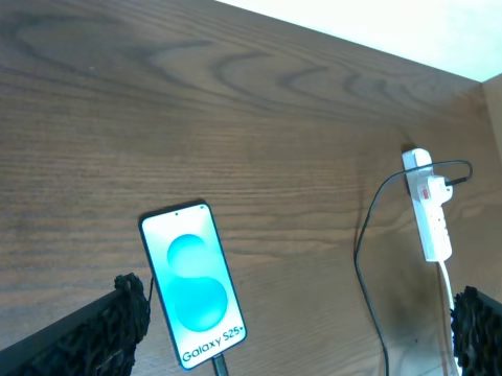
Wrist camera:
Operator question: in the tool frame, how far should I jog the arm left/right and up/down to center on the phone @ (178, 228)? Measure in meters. left by 0.129 meters, down by 0.120 meters
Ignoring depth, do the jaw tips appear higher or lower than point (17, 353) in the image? higher
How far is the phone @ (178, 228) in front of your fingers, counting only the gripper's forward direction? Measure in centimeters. 22.7 centimeters
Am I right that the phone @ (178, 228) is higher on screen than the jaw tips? yes
